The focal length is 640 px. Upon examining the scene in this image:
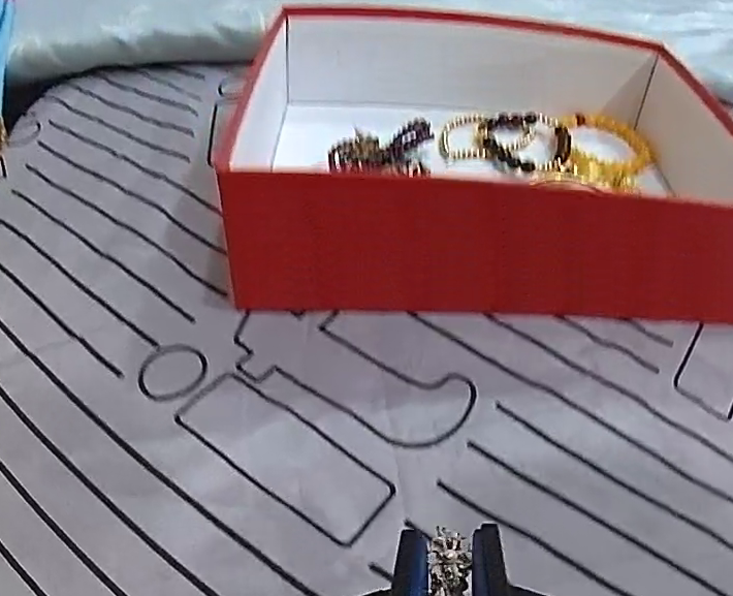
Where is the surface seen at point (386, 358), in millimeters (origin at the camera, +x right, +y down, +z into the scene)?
(7, 23, 235)

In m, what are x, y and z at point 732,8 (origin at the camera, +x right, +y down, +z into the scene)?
(0.395, -0.345, 0.580)

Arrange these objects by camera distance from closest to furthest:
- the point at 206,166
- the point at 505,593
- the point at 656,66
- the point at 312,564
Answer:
the point at 505,593, the point at 312,564, the point at 206,166, the point at 656,66

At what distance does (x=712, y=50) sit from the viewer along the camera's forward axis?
17.54 inches

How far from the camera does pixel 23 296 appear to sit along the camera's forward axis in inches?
9.84

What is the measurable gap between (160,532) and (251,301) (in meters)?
0.098

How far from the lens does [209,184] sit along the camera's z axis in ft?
1.020

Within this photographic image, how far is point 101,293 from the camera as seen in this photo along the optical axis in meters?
0.254

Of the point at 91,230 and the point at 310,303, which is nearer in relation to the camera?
the point at 310,303

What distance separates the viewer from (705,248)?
0.733 feet

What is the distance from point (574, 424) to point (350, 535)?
0.298 ft

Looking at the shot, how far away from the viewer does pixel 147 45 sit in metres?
0.390

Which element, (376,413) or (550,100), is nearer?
(376,413)

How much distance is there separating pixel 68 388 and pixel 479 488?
0.153 m

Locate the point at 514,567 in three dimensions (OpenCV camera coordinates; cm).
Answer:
(4.4, 8.2, 17.7)

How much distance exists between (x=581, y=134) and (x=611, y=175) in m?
0.051

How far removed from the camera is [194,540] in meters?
0.180

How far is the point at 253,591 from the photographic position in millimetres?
170

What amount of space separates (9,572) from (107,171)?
21.7 centimetres

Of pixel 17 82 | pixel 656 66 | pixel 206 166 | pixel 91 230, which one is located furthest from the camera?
pixel 17 82

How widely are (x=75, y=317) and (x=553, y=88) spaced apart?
0.296 m

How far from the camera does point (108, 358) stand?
22.9 cm

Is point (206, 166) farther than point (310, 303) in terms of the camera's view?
Yes
